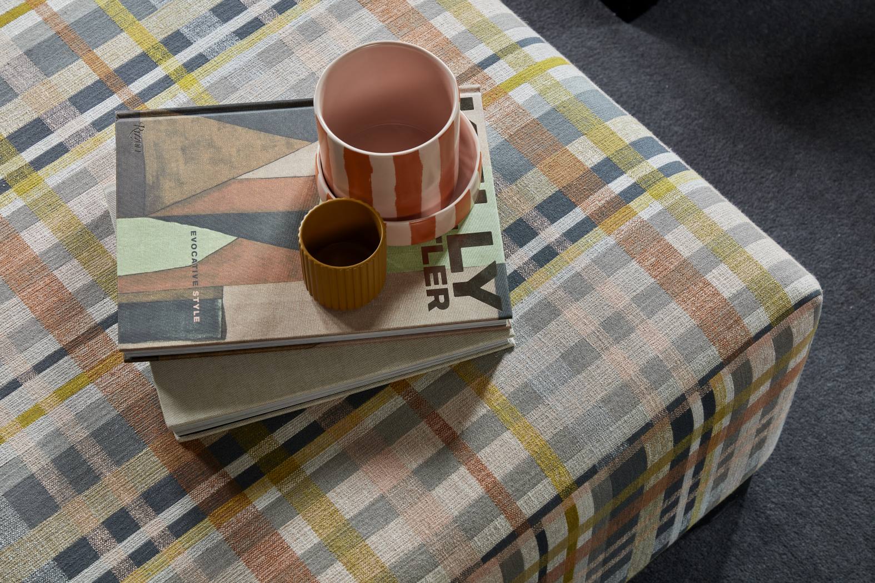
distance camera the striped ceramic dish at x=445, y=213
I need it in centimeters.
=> about 93.9 centimeters
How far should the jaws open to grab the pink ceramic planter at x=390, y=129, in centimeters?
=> about 10.1 centimeters
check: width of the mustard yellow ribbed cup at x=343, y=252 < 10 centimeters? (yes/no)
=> yes
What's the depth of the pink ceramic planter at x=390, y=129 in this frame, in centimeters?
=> about 97.0 centimeters
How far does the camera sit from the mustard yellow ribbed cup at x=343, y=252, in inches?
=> about 36.7 inches
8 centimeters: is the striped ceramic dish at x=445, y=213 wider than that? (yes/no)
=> yes
